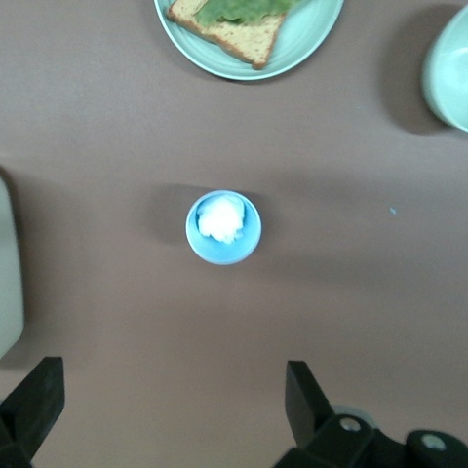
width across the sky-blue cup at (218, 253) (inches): 3.3
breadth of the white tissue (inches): 2.0
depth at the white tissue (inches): 17.0
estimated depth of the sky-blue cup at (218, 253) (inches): 16.9
